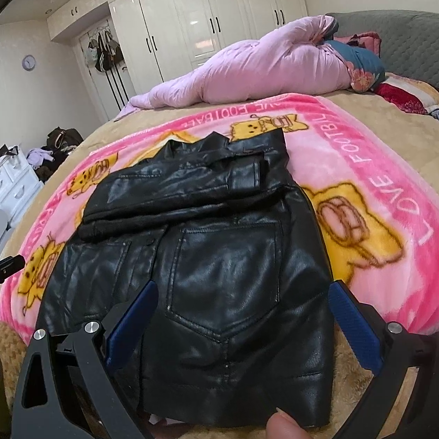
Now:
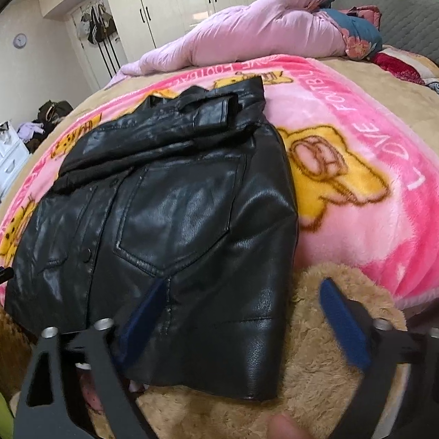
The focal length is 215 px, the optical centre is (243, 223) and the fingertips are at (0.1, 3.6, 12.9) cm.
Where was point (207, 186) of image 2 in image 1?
[250, 254]
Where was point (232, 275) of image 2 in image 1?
[285, 337]
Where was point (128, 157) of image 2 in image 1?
[161, 214]
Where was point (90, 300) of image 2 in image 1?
[143, 356]
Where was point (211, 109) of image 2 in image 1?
[242, 171]
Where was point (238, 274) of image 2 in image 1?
[291, 339]
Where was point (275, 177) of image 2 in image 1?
[315, 252]
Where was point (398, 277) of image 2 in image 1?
[409, 320]
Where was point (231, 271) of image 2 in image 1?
[284, 334]
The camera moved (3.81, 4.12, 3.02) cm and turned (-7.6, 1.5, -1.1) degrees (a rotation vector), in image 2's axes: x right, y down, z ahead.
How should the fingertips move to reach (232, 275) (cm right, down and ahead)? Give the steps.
Same point in image 1: (285, 337)
Lens distortion: too large to triangulate
Estimated depth ≈ 14.3 cm
Right of the camera = (x − centre x) × depth / focal length = (232 − 243) × 14.3 / 215 = -0.7 cm
Down from the camera = (y − centre y) × depth / focal length = (275 − 223) × 14.3 / 215 = 3.5 cm
Offset = (right, down, depth) − fingertips = (-0.7, 3.5, 14.3) − (0.1, 3.6, 12.9) = (-0.8, -0.1, 1.4) cm
Between the fingers? maybe
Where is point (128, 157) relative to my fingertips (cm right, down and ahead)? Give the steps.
Same point in image 1: (161, 214)
Lens distortion: too large to triangulate
Estimated depth ≈ 28.3 cm
Right of the camera ≈ -17.4 cm
Down from the camera ≈ -10.1 cm
Offset = (right, down, depth) − fingertips = (-17.4, -10.1, 28.3) − (0.1, 3.6, 12.9) = (-17.5, -13.7, 15.4) cm
Between the fingers? no
